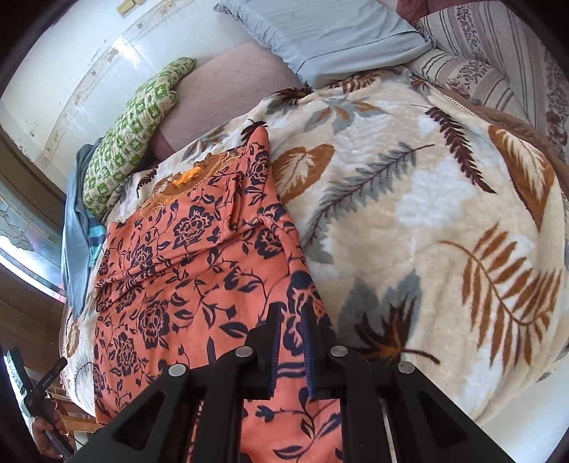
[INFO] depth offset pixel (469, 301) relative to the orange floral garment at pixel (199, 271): -13.4 centimetres
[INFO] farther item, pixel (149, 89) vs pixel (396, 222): pixel (149, 89)
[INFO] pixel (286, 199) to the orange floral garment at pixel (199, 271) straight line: 15.4 centimetres
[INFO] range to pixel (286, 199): 29.5 centimetres
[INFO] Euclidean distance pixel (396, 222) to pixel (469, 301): 11.2 centimetres
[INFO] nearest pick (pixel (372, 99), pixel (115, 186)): pixel (372, 99)
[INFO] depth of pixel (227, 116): 52.2 centimetres
